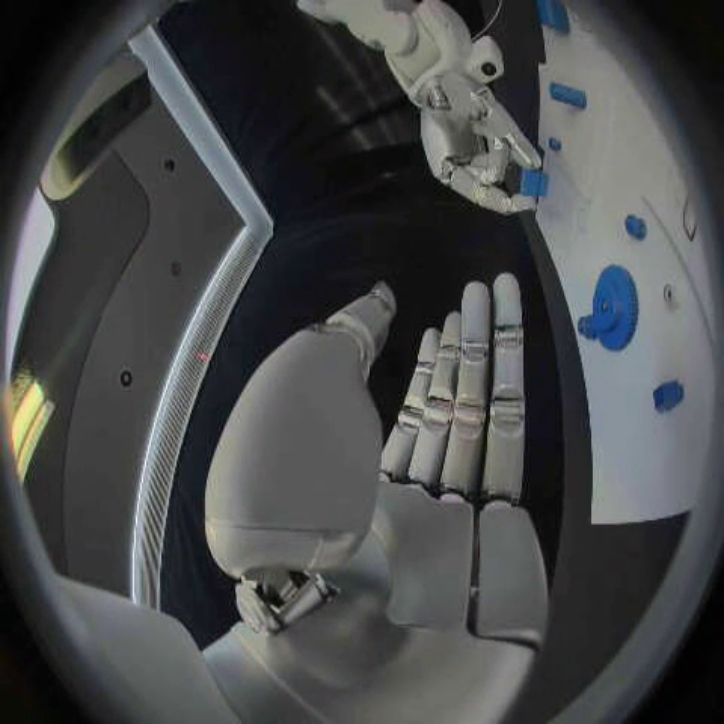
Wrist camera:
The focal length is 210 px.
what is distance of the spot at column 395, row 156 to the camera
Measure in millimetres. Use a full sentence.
Measured from the camera, the spot at column 395, row 156 is 925 millimetres away.
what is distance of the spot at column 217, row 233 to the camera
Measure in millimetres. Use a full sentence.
Measured from the camera, the spot at column 217, row 233 is 1140 millimetres away.
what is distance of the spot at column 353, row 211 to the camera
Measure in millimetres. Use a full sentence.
Measured from the camera, the spot at column 353, row 211 is 1038 millimetres away.
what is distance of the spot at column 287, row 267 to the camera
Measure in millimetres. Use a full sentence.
Measured from the camera, the spot at column 287, row 267 is 1129 millimetres away.
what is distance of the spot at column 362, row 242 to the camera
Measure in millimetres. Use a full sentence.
Measured from the camera, the spot at column 362, row 242 is 910 millimetres away.
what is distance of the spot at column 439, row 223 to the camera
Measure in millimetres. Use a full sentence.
Measured from the camera, the spot at column 439, row 223 is 745 millimetres away.
